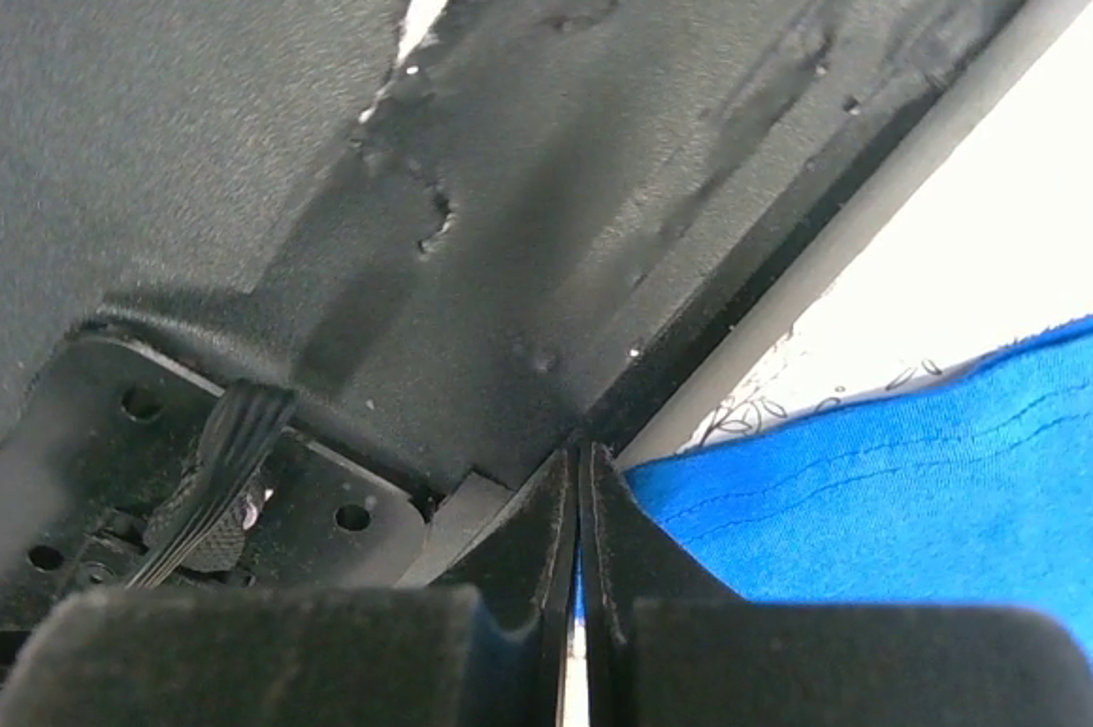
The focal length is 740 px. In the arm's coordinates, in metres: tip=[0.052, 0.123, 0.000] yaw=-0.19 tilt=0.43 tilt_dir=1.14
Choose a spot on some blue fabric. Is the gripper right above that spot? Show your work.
Blue fabric: at (1029, 481)
Spot straight below the gripper: (581, 463)
Gap right in the picture ≈ 0.089 m
Gap up in the picture ≈ -0.002 m
Picture right, in the arm's axes = (cos(yaw), sin(yaw)) = (cos(-0.19), sin(-0.19)) = (0.982, -0.189)
Picture up, in the arm's axes = (-sin(yaw), cos(yaw)) = (0.189, 0.982)
Move = gap right · picture right + gap up · picture up = 0.089 · (0.982, -0.189) + (-0.002) · (0.189, 0.982) = (0.087, -0.019) m
New position = tip + move = (0.052, 0.123) + (0.087, -0.019) = (0.139, 0.104) m
Length of the move = √(0.087² + (-0.019)²) = 0.089 m
Lined up (within 0.02 m)? 0.089 ≥ 0.02, so no
